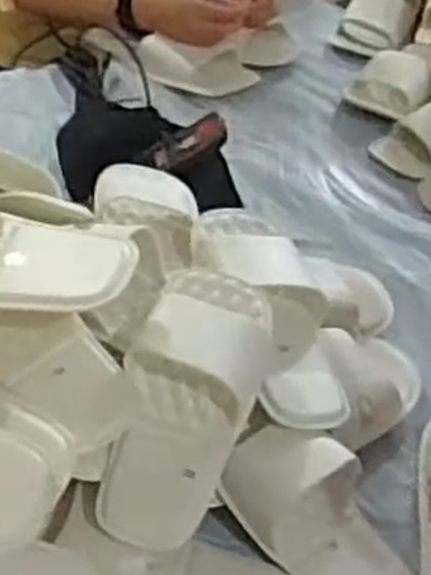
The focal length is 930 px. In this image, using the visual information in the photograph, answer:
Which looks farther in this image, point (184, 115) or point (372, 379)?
point (184, 115)

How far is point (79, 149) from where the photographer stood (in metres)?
1.029

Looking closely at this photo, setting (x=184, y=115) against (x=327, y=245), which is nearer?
(x=327, y=245)

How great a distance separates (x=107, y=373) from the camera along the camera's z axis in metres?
0.672

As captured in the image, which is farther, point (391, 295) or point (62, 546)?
point (391, 295)

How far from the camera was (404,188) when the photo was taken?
3.413 feet

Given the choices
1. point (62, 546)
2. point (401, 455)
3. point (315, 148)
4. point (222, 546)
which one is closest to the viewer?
point (62, 546)

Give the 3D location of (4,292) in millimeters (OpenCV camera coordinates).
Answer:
(-153, 4, 676)

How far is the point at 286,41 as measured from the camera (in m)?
1.244

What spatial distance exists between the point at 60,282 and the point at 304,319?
224 mm

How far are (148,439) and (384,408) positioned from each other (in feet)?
0.731

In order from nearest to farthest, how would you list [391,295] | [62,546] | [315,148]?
1. [62,546]
2. [391,295]
3. [315,148]

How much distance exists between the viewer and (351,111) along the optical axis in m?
1.155

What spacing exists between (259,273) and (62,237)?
0.579ft

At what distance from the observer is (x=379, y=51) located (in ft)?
4.025

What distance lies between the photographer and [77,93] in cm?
113.5

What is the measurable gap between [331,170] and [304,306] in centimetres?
30.2

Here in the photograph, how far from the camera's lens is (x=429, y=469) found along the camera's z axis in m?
0.752

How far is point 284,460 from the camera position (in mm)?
704

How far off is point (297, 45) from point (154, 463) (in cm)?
76.7

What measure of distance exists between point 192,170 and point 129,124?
110mm

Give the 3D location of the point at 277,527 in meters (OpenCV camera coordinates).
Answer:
(0.047, 0.182, 0.690)

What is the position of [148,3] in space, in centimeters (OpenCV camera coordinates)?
(-8.2, -33.9, 118.0)
